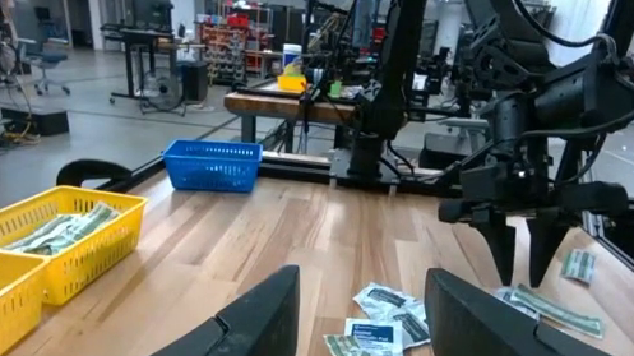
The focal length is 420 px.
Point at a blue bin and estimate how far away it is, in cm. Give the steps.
Location: (214, 166)
Edges: (165, 163), (257, 168)
Size in the image = sqrt((257 - 165)^2 + (168 - 163)^2) = 92 px
Real size ≈ 14.2 cm
Depth = focal length * real size / size in the image = 420 * 14.2 / 92 = 64.8 cm
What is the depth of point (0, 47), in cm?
365.0
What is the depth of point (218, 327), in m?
0.072
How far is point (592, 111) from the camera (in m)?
0.371
